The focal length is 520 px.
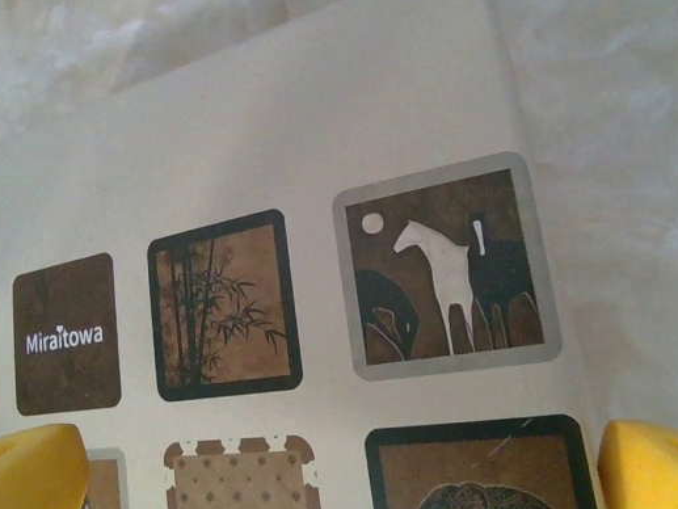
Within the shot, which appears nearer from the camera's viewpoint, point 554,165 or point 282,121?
point 282,121

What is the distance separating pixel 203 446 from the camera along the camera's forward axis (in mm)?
114

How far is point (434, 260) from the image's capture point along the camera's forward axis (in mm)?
98

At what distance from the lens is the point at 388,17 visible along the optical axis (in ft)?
0.355

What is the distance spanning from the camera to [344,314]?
104 mm

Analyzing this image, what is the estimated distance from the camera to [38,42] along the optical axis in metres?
0.284

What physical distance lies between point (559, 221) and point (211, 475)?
131 millimetres

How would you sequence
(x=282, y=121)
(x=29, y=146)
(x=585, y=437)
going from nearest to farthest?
1. (x=585, y=437)
2. (x=282, y=121)
3. (x=29, y=146)

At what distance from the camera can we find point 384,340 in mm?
100

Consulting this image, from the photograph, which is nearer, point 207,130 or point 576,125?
point 207,130

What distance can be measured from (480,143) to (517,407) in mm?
49

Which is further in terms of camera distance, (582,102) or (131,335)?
(582,102)

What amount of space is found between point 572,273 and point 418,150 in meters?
0.093

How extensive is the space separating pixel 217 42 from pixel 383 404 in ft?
0.642

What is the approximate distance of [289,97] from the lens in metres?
0.115

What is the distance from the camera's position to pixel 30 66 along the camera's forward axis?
0.285 meters

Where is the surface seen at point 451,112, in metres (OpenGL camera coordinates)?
(0.022, 0.028, -0.101)

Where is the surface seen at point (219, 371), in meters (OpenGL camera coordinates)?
(-0.026, -0.026, -0.114)

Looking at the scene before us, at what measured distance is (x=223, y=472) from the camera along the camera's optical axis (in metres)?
0.111

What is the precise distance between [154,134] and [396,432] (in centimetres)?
9.1

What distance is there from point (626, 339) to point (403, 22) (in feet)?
0.390

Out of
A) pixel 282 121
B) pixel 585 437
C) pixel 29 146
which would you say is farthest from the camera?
pixel 29 146

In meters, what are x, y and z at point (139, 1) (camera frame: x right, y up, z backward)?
(-0.100, 0.127, -0.257)
